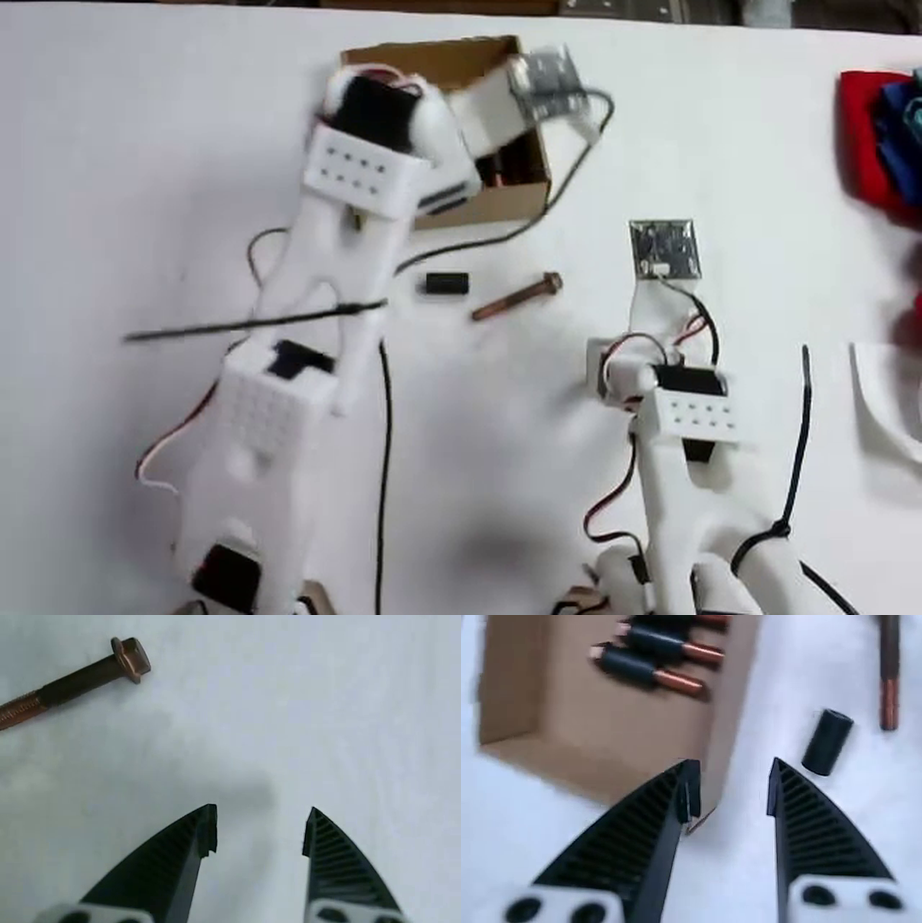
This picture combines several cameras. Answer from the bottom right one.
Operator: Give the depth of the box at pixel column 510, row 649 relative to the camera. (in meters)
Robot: 0.25 m
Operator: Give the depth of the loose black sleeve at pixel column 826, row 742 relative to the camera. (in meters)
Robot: 0.21 m
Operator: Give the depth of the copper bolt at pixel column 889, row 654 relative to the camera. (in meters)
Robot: 0.20 m
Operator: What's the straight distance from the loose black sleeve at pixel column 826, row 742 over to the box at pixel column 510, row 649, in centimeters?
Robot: 20 cm
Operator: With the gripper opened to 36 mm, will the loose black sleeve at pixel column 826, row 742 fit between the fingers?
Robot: yes
